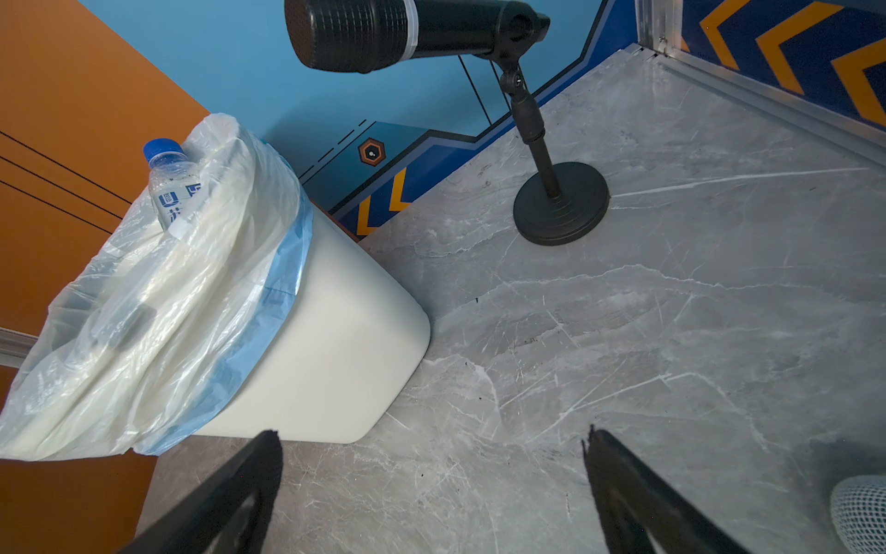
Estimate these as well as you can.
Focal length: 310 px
I'd like to know the vertical offset, gripper frame, from my fingers' line to the black microphone near <346, 35>. Answer in cm. A rough figure will do. Answer: 12 centimeters up
Please state the horizontal and vertical adjustment that aligns the gripper's axis with the blue cap. Answer in cm. A rough figure will do. Answer: 27 centimeters left, 5 centimeters up
State whether the black microphone near <346, 35> appears left or right of the gripper. Answer: left
Looking at the image, does the black stand near <561, 202> sit to the right of the end effector? Write 1 for yes and 0 for no. Answer: 1
Depth to the black microphone near <346, 35>, please. Answer in cm. A rough figure will do. Answer: ~17 centimeters
Looking down the gripper's axis, how far ahead of the tips is the black stand near <561, 202>? Answer in cm. A rough figure will do. Answer: ~31 centimeters
